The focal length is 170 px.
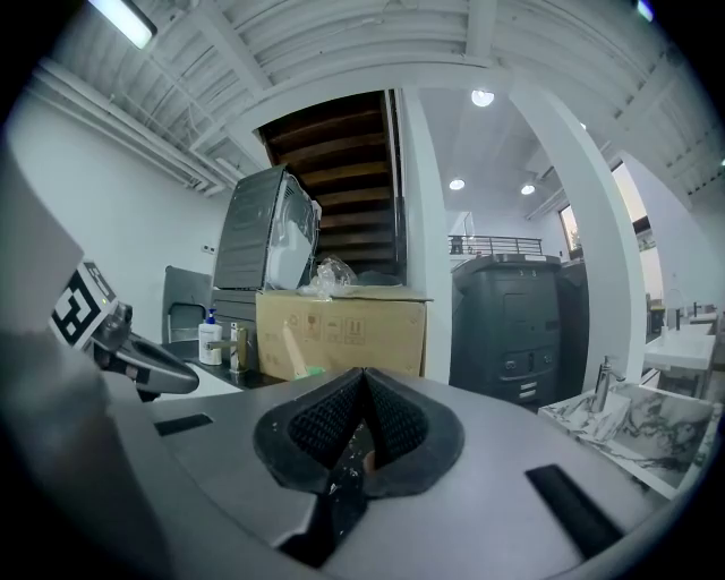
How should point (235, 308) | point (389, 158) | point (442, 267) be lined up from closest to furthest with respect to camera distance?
point (442, 267)
point (235, 308)
point (389, 158)

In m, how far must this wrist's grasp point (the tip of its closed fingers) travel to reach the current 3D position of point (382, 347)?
0.325

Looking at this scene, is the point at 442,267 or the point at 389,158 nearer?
the point at 442,267

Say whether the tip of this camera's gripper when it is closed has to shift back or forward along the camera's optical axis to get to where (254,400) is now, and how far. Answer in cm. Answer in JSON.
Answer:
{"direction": "back", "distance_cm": 5.4}

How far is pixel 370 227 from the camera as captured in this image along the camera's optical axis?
2135 mm

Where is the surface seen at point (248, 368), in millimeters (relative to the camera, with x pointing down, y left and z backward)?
(288, 400, -498)

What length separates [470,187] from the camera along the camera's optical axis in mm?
3746

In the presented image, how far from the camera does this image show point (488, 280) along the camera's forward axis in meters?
0.671

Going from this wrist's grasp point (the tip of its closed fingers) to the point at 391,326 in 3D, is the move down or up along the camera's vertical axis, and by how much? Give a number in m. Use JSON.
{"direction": "down", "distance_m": 0.046}

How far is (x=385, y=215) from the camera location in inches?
76.15

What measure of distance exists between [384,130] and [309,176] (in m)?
0.934

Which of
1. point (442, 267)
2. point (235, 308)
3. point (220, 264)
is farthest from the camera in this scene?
point (220, 264)

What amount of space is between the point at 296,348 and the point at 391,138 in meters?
1.738

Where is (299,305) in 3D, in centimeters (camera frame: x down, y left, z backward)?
(5.3, 17.7, -45.7)

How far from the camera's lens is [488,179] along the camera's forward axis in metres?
3.397

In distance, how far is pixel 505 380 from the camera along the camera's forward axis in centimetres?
56.8

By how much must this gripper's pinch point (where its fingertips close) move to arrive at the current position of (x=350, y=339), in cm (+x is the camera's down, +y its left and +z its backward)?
(8.2, 2.6, -31.6)

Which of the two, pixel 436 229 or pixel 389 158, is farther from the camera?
pixel 389 158

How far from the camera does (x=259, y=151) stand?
1.424 meters

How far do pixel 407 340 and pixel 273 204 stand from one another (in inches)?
40.81

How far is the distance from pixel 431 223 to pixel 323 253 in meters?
2.048

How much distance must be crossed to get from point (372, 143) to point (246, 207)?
1.232 meters

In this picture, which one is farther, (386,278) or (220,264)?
(386,278)

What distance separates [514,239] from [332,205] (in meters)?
5.149

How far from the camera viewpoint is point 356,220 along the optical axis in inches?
79.15

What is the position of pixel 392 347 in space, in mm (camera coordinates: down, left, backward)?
(152, -72, -409)

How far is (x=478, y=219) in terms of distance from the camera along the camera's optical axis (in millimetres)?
4143
